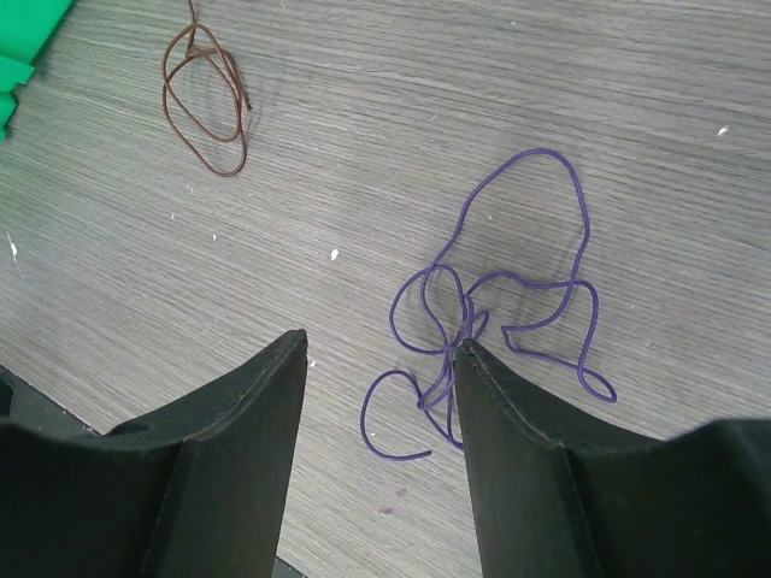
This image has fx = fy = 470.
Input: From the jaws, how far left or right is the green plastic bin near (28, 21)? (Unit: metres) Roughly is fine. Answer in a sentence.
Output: The sideways correction needed to align the end effector with the green plastic bin near (28, 21) is 0.22 metres to the left.
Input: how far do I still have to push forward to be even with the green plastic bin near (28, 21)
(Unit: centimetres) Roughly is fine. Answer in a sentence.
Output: The axial distance from the jaws to the green plastic bin near (28, 21) is 22 centimetres.
